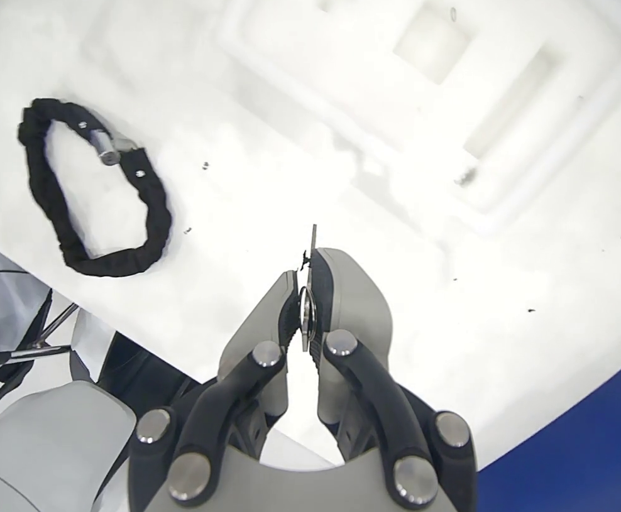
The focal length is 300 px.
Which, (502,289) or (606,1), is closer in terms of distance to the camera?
(606,1)

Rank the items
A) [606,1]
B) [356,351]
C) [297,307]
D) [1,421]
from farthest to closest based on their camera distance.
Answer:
[1,421] > [606,1] > [297,307] > [356,351]

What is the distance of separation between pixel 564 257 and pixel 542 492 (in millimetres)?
320

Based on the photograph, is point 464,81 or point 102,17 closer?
point 464,81

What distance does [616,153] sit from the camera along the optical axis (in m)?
0.262

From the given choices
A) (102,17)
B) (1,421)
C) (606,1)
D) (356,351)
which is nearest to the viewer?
(356,351)

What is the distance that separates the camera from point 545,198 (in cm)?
28.6

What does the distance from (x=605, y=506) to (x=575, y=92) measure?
447 millimetres

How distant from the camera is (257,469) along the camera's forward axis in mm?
58

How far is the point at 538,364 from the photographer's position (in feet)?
1.109

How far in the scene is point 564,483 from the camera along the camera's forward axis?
33.4 centimetres

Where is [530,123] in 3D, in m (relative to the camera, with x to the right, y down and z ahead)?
(0.184, -0.112, 0.244)

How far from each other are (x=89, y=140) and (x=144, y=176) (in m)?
0.067

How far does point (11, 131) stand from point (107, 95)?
0.160 metres

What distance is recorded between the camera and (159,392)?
0.830 metres

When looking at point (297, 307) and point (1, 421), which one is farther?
point (1, 421)

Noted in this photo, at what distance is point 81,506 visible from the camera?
14.62 inches

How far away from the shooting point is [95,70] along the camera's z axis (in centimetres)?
32.7

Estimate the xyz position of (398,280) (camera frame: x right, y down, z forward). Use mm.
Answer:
(98, 28, 339)

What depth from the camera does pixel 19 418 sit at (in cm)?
39.7

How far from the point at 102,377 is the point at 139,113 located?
79.0 cm

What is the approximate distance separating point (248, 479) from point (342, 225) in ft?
0.952

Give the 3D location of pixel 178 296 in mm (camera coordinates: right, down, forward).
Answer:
(-178, 55, 401)
